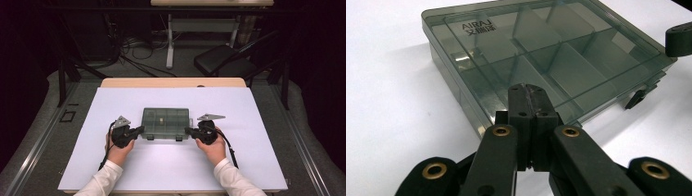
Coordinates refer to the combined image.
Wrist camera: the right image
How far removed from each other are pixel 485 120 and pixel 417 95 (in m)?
0.081

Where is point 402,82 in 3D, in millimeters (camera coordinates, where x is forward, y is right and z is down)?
(165, -98, -13)

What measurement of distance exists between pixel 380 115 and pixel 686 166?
25.7cm

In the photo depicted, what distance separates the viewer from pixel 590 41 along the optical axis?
204 mm

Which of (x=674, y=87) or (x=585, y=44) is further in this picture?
(x=674, y=87)

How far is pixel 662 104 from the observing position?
0.227m

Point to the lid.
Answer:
[556,56]

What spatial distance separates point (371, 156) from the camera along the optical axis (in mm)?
125

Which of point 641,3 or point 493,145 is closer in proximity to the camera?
point 493,145

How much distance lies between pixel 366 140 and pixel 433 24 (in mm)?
95

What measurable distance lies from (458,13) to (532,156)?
136 mm

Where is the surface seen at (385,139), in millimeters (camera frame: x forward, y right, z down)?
(134, -92, 29)

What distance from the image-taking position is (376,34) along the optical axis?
7.55 inches

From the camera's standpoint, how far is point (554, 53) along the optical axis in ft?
0.595

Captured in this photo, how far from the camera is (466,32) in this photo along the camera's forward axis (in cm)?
15.4

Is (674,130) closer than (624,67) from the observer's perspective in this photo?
No

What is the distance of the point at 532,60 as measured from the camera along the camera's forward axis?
17.1 centimetres

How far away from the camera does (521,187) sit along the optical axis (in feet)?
0.446
